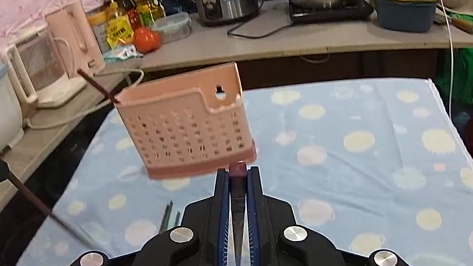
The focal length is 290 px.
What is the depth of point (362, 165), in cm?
38.8
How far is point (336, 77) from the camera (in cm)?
88.1
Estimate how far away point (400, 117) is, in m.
0.459
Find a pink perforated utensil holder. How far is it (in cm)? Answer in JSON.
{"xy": [186, 124], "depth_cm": 41.1}
